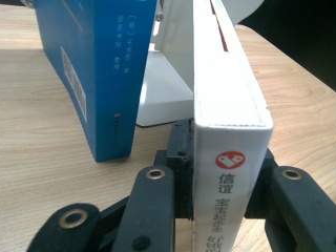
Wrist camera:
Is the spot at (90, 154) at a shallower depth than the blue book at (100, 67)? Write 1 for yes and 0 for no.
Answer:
0
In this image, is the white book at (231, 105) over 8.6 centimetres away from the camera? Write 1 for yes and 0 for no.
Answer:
0
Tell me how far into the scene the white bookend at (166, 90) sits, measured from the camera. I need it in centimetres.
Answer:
26.2 centimetres
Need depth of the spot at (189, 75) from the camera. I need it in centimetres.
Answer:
27.1 centimetres
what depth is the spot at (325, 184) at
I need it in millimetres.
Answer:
216 millimetres
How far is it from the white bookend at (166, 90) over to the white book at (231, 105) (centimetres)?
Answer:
20.6 centimetres
